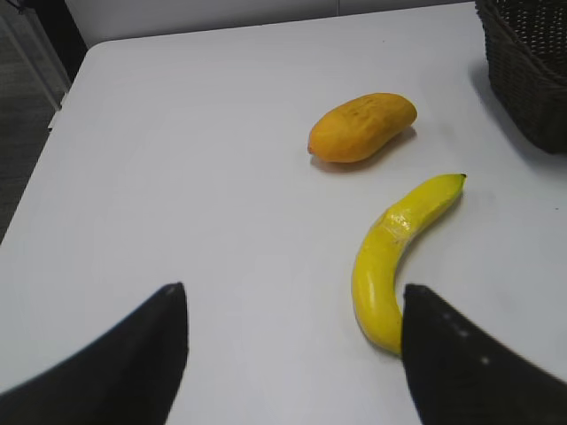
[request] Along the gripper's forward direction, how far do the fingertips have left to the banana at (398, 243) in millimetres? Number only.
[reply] 210
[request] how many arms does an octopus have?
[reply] An octopus has eight arms.
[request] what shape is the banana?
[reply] long and gently curved
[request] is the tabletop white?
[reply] Yes, the tabletop is white.
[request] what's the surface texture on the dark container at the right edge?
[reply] woven, like wicker
